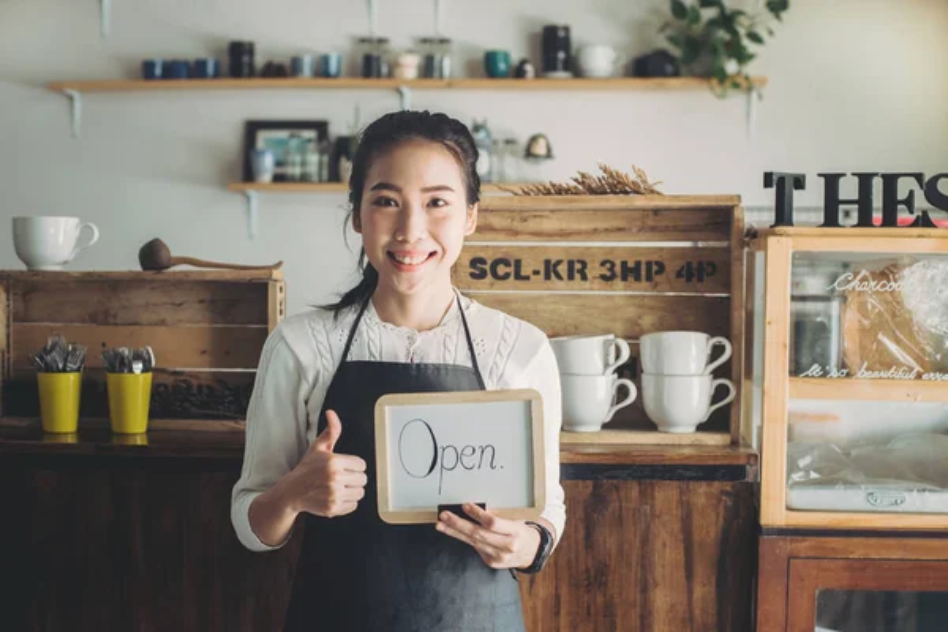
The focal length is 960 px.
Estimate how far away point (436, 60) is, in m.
4.383
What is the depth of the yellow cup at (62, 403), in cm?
206.8
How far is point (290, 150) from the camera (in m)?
4.512
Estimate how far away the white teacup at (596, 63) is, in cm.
428.5
